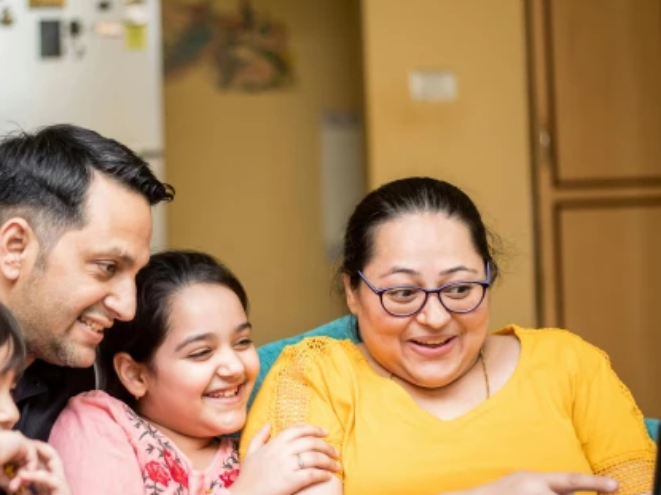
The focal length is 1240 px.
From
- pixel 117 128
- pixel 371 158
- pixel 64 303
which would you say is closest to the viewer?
pixel 64 303

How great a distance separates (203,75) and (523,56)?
5.28 ft

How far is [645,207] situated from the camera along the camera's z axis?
563 cm

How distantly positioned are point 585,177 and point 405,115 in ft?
2.76

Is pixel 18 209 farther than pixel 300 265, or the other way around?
pixel 300 265

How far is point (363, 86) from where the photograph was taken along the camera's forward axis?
5613 mm

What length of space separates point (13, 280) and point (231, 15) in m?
4.79

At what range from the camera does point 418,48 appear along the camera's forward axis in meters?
5.57

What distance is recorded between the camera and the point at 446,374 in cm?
169

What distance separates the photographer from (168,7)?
6.19 m

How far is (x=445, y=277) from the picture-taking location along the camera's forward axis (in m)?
1.67

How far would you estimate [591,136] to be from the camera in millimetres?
5614

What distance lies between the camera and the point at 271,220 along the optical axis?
6.28 meters

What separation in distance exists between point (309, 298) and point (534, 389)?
15.0 feet

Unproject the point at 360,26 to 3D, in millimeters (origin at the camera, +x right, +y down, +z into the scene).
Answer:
(137, -1011, 5698)

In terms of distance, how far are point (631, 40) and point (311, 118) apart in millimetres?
1599

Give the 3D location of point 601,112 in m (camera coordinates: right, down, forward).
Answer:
(1.20, -0.60, 5.62)

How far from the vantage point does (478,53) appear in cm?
559

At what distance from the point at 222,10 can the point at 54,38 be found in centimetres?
168

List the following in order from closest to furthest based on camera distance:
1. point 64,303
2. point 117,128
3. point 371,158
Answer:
1. point 64,303
2. point 117,128
3. point 371,158

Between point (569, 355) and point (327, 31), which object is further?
point (327, 31)

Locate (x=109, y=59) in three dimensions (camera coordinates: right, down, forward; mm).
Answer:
(-845, -718, 4697)
